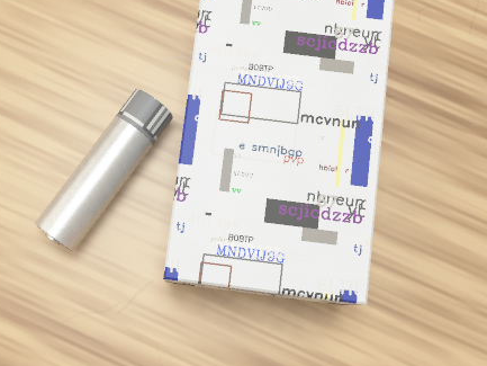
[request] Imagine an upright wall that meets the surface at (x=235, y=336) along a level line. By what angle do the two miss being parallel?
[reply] 90 deg
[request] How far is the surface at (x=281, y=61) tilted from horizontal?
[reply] 0 deg
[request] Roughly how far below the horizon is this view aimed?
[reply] 79 deg
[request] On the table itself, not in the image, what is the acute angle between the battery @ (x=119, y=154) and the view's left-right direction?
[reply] 55 deg
